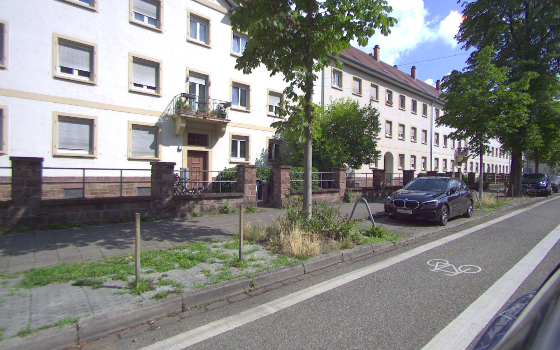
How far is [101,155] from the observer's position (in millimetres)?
12452

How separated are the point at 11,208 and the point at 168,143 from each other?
8.41 m

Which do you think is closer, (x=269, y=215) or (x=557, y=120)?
(x=269, y=215)

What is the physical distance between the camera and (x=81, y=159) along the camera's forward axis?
12.0m

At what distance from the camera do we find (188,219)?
27.1 ft

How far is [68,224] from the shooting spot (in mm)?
6725

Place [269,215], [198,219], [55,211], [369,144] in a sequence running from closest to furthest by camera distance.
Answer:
1. [55,211]
2. [198,219]
3. [269,215]
4. [369,144]

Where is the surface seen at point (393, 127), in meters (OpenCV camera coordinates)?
(11.54, -4.15, 28.48)

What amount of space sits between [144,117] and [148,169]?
6.46 meters

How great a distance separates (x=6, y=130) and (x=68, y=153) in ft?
6.54

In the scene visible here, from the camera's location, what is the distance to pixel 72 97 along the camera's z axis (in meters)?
11.8

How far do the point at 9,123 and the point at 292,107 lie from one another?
439 inches

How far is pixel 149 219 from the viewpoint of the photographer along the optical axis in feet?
25.7

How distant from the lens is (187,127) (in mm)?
14894

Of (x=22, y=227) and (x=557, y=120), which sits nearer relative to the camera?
(x=22, y=227)

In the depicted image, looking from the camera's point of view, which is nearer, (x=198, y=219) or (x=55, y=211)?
(x=55, y=211)

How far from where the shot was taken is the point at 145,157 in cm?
1354

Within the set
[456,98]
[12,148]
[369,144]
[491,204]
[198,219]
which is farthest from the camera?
[369,144]

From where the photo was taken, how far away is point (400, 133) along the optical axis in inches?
1153

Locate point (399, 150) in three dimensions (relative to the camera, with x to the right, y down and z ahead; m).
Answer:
(12.42, -2.11, 29.26)

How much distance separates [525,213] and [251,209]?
10.8m

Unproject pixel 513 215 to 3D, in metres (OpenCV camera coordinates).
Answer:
(8.96, 1.60, 10.92)

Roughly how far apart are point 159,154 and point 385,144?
21.1 meters
